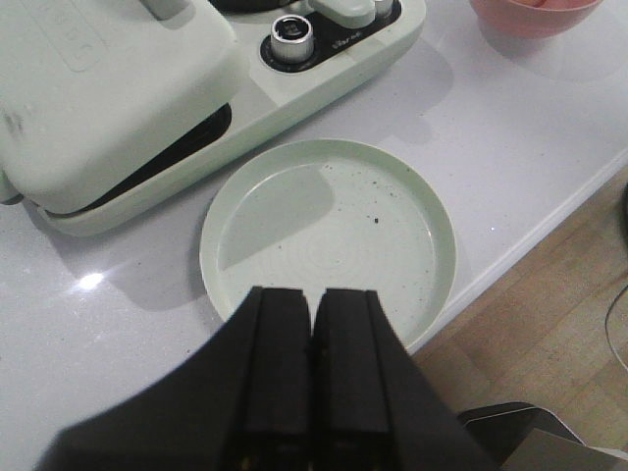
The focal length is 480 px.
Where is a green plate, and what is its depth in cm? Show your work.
Location: (319, 215)
Endpoints: (206, 217), (454, 256)
Span in pixels = √((454 - 206)² + (256 - 217)²) = 251 px
Actual span ≈ 18.4 cm
Depth = focal length · actual span / span in pixels = 480 · 18.4 / 251 = 35.2 cm
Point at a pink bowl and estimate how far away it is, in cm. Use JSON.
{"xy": [520, 20], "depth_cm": 43.2}
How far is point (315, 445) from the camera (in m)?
0.08
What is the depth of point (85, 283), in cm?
35.4
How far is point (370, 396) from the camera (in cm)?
7.7
